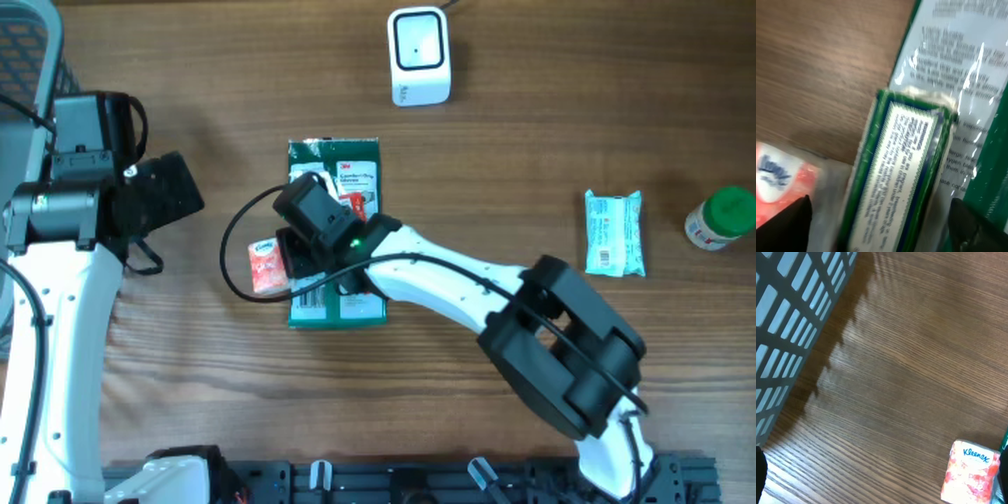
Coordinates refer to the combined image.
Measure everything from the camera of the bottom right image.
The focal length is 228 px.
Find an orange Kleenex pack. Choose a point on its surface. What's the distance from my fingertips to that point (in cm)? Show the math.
Where the fingertips would meet: pixel (882, 458), depth ≈ 9.5 cm
Orange Kleenex pack: pixel (971, 472), depth ≈ 26.2 cm
Forward = object depth - fingertip depth = 26.2 - 9.5 = 16.7 cm
Right of the fingertips ≈ 10.2 cm
Down from the fingertips ≈ 7.6 cm
Distance = √(forward² + right² + down²) = √(16.7² + 10.2² + 7.6²) = 21.0 cm
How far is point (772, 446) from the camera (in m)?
0.305
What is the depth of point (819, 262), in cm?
19.7
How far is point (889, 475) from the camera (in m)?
0.296
